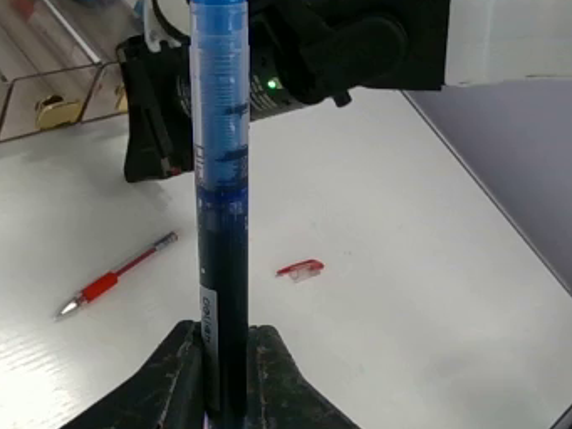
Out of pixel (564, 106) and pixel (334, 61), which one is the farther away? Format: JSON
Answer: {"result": "pixel (564, 106)"}
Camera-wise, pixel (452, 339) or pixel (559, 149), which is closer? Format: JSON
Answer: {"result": "pixel (452, 339)"}
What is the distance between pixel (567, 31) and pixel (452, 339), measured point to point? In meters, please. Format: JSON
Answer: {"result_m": 0.358}
